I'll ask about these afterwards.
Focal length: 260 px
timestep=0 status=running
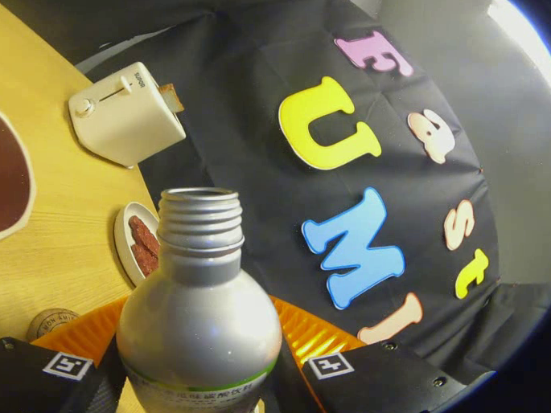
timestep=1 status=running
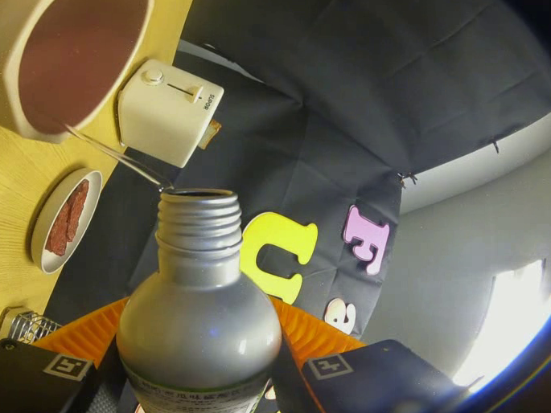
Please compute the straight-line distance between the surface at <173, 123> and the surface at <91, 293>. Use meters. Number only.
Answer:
0.523
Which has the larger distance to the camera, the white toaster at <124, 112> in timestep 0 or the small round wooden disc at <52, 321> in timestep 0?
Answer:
white toaster
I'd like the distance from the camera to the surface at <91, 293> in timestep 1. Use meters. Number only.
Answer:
0.510
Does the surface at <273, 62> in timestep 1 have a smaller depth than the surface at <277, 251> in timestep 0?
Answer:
no
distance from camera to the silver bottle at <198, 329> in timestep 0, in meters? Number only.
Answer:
0.075
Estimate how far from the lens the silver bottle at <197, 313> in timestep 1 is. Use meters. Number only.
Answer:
0.078
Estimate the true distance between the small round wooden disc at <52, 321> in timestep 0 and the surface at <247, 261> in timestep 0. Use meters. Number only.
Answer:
0.574
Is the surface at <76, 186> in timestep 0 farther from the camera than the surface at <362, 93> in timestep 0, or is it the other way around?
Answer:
surface at <362, 93> in timestep 0
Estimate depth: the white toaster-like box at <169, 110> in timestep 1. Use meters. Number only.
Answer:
0.356
